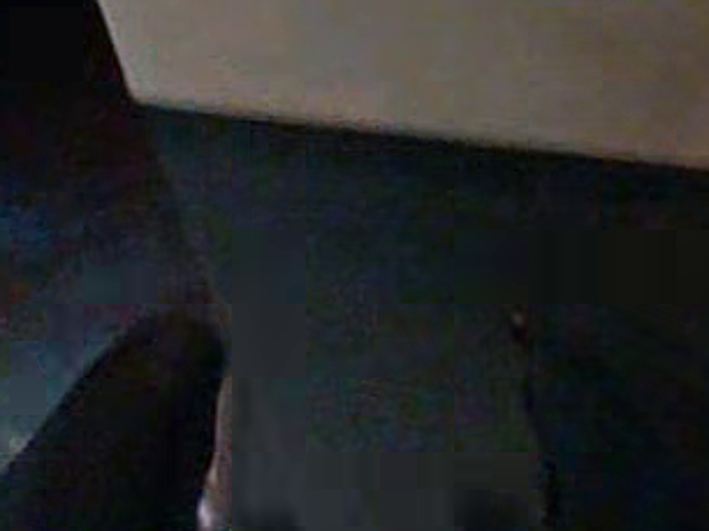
| the spot at pixel [158, 448] depth (from camera) | 7.8 centimetres |
| 3D distance between the spot at pixel [77, 483] and the spot at pixel [193, 425] | 1.5 centimetres |
| measured distance the spot at pixel [33, 448] to the spot at pixel [559, 476] | 5.0 centimetres |
| distance camera to the spot at pixel [559, 476] | 9.3 centimetres |
